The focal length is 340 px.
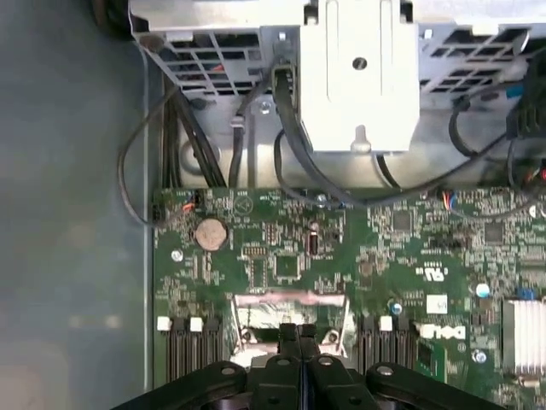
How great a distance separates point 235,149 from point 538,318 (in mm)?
219

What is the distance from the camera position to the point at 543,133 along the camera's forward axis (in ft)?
0.51

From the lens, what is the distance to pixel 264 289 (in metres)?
0.22

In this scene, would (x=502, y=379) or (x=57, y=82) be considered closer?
(x=57, y=82)

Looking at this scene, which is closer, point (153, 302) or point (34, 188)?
point (34, 188)

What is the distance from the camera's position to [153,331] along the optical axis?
22.5cm

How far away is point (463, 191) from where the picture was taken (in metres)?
0.22

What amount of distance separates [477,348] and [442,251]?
0.216 ft

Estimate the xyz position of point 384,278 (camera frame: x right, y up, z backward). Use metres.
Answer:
(0.073, -0.044, -0.217)

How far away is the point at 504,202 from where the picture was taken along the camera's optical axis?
215 mm

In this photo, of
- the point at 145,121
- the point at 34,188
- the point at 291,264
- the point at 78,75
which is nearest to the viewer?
the point at 34,188

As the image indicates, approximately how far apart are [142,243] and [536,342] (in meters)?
0.25

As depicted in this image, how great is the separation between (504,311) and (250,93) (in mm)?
212

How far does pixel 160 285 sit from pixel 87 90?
127 mm

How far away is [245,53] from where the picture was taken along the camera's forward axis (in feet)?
0.55

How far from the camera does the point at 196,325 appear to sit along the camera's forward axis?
205 mm

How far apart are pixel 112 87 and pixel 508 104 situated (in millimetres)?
253

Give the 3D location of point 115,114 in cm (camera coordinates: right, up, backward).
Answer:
(-8.2, 5.0, -17.8)

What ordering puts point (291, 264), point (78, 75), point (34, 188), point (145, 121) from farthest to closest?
1. point (291, 264)
2. point (145, 121)
3. point (78, 75)
4. point (34, 188)

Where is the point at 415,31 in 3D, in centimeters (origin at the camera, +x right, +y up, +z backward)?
(6.0, 7.3, -13.8)

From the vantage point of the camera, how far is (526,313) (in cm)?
20.5

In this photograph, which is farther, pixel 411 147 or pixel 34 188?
pixel 411 147

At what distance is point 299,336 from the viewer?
144mm
